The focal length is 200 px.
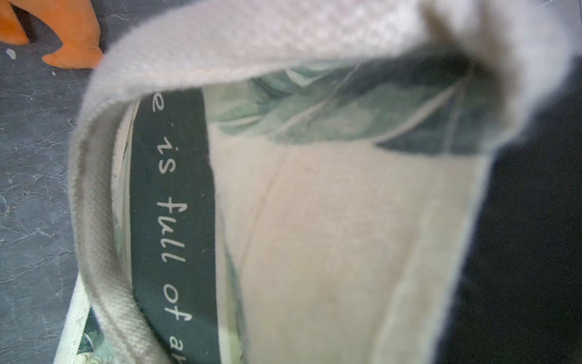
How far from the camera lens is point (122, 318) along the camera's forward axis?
105 millimetres

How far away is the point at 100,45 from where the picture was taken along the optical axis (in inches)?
9.29

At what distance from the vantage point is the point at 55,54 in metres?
0.211

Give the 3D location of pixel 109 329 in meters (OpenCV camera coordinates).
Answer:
(-0.093, 0.074, 0.104)

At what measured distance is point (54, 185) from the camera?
21.4 centimetres

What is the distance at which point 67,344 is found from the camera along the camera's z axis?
0.209 meters

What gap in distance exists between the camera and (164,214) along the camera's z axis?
102 millimetres

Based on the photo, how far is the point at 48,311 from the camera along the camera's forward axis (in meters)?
0.206

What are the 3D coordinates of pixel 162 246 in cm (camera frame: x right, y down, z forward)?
(-6.4, 3.4, 10.3)

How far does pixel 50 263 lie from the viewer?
20.9 centimetres

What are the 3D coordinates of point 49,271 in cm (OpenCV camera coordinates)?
(-24.7, 9.3, 20.8)

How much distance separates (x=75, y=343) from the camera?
0.693ft
